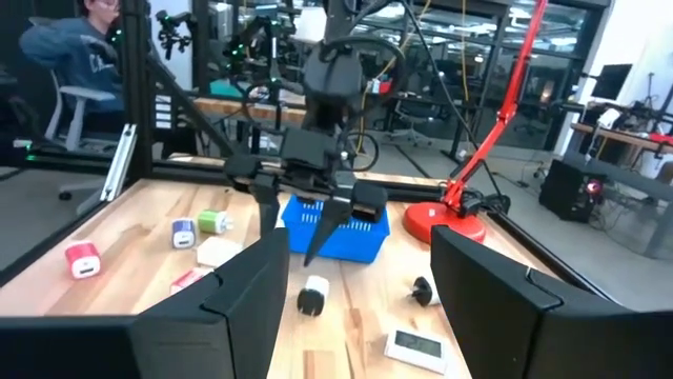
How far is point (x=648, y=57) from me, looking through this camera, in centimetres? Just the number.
357.4
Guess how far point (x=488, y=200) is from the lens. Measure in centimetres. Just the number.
72.9
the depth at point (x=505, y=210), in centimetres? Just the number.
74.0
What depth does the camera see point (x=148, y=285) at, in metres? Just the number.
0.392
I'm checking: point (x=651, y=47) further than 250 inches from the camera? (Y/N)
N
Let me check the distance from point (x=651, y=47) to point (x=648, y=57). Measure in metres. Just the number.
0.113
